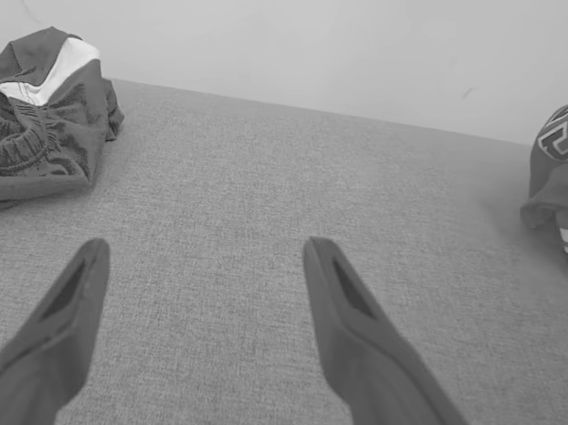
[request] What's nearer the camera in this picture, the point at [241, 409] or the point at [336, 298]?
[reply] It looks like the point at [336, 298] is nearer.
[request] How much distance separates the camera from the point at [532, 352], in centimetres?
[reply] The point at [532, 352] sits about 25cm away.
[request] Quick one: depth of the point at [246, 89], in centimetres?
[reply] Looks like 67cm.
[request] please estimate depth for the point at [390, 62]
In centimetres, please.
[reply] Depth: 66cm.
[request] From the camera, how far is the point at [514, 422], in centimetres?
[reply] Close to 22cm.
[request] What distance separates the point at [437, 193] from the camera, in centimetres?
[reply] 36cm from the camera.
